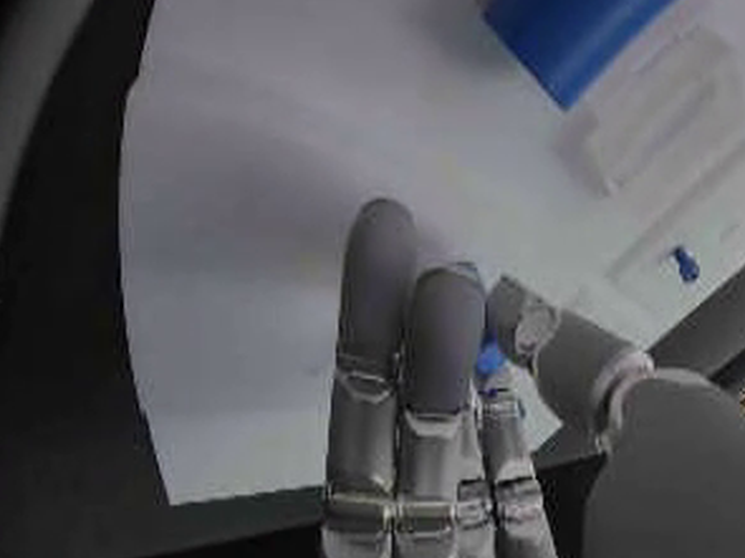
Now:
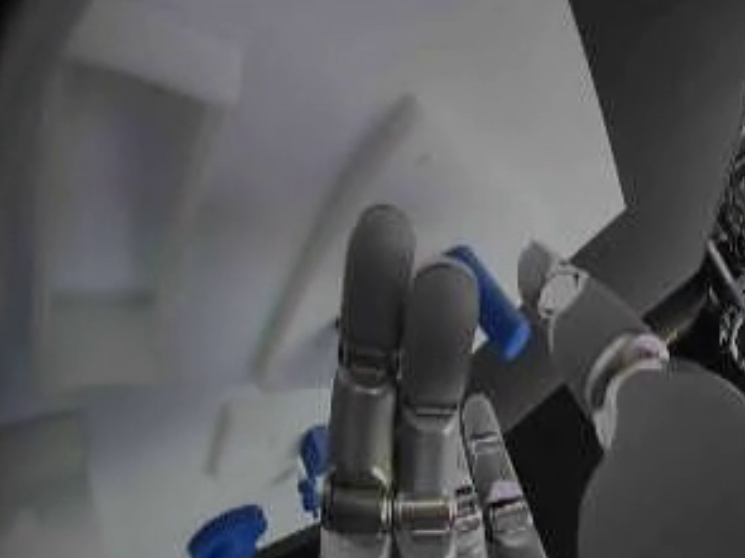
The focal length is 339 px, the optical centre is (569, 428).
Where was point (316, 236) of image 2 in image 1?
[692, 196]
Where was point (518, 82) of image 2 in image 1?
out of view
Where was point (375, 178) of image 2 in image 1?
[723, 176]
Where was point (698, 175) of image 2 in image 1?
out of view
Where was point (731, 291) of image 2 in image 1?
out of view
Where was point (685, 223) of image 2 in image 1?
out of view
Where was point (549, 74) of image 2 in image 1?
out of view
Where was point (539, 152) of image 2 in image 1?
out of view
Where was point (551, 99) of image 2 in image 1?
out of view
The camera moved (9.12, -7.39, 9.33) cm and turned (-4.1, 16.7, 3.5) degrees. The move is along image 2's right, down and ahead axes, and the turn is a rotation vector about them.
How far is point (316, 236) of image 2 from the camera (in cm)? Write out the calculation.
Match in image 1: (692, 196)
Lens distortion: too large to triangulate
Depth by eye ≈ 8.2 cm
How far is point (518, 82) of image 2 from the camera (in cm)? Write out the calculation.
Match in image 1: out of view, so can't triangulate
Depth by eye ≈ 8.7 cm
